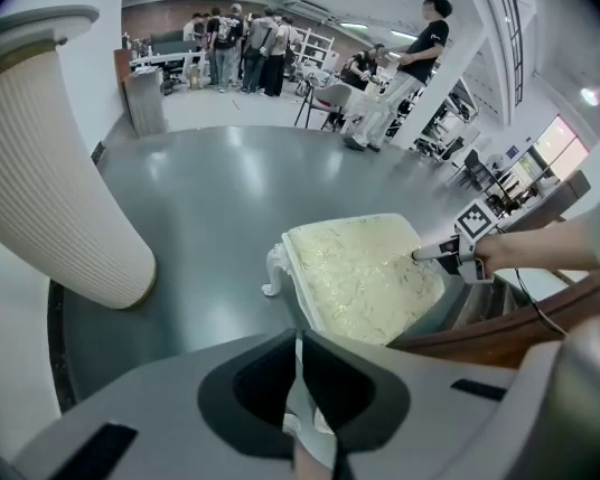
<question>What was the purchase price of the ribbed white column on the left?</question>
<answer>The photo cannot show its price.</answer>
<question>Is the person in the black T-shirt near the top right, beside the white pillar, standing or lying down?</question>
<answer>Standing.</answer>
<question>Distance between the stool seen at (357, 272) and pixel (186, 178) please
(in centimeters) Format: JSON</question>
<answer>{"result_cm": 94.8}</answer>
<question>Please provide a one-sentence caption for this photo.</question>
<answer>A cream-topped piece of furniture with an ornate leg rests on a glossy grey floor while a group of people gathers in the background.</answer>
